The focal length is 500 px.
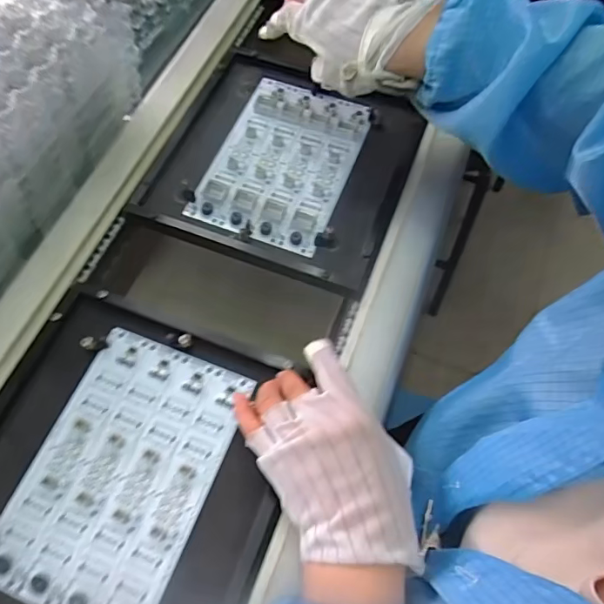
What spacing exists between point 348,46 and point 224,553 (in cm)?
49.2

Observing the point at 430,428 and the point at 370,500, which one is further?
the point at 430,428

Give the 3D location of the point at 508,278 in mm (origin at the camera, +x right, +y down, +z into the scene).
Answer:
(579, -48, 1555)

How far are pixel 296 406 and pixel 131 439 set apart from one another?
0.134 metres

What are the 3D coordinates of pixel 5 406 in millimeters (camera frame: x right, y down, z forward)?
(-234, 83, 353)

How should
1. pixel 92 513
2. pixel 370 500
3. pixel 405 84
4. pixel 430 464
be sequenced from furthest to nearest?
pixel 405 84, pixel 430 464, pixel 92 513, pixel 370 500

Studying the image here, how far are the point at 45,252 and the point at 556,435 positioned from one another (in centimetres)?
41.4

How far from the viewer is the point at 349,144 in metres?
0.551

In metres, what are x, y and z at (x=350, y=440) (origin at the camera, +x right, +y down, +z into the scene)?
(0.028, 0.086, 0.298)

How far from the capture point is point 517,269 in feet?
5.115

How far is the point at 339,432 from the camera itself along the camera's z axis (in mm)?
299

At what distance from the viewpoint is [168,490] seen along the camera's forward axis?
34.1 cm

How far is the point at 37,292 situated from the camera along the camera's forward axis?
409 mm

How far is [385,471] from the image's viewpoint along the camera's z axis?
29.8cm

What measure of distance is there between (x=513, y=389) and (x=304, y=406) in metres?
0.127

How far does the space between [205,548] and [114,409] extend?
0.206 m

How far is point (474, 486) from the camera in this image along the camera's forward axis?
29.2 cm

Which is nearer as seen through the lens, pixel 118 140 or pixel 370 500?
pixel 370 500

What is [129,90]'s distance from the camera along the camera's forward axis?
1.698 feet

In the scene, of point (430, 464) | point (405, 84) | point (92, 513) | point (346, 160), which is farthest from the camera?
point (346, 160)

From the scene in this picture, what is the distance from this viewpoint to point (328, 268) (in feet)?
1.506

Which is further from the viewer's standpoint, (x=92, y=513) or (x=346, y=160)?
(x=346, y=160)

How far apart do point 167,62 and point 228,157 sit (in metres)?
0.168
